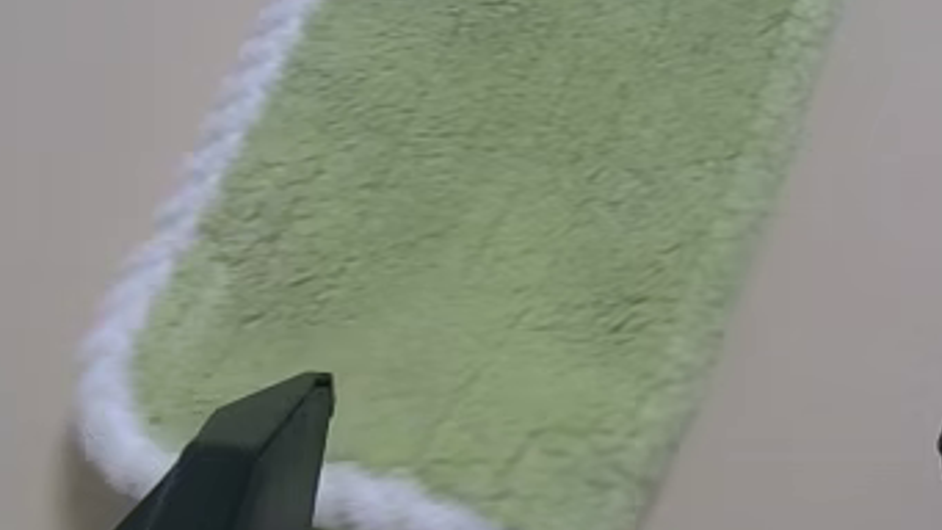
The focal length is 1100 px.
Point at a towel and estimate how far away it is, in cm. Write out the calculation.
Location: (482, 178)
Edge pixels: (269, 1), (756, 230)
Size in pixels = √((756 − 269)² + (230 − 1)²) = 538 px
Real size ≈ 10.2 cm
Depth = focal length × real size ÷ size in pixels = 1100 × 10.2 ÷ 538 = 20.9 cm
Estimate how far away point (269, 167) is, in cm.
19.6
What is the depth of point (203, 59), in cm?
22.1
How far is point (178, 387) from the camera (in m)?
0.180
